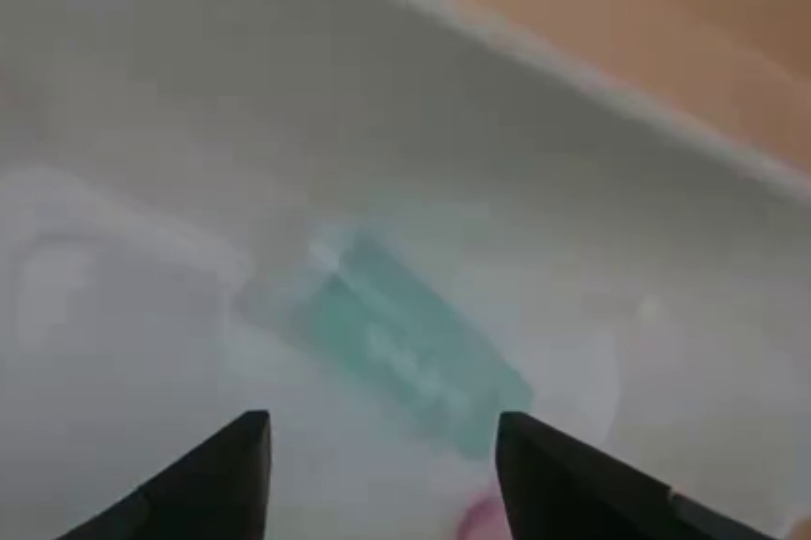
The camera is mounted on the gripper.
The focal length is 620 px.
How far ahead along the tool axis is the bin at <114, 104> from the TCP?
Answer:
4.2 centimetres
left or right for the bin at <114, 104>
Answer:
left
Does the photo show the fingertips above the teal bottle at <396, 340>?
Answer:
no
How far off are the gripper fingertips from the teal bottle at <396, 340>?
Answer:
4.5 centimetres
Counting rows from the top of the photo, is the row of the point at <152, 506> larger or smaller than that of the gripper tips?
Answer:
larger
